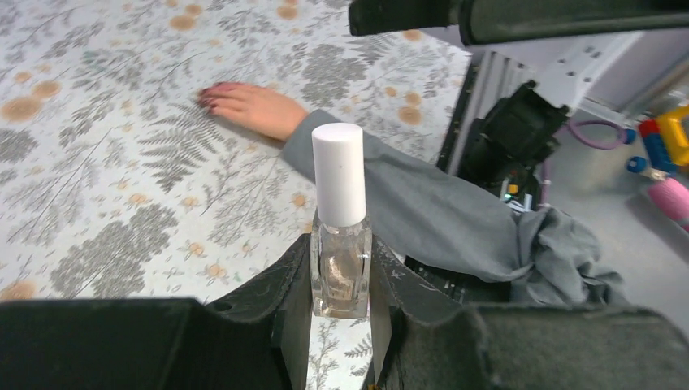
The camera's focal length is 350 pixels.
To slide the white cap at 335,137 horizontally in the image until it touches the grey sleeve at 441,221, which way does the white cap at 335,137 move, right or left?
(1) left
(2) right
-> 2
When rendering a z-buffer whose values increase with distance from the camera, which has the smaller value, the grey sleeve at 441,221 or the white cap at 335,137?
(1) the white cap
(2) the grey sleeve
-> 1
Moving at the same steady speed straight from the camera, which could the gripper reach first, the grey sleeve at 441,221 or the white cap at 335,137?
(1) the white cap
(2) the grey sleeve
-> 1
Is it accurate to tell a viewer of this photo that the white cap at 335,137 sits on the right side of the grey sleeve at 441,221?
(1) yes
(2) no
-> 2
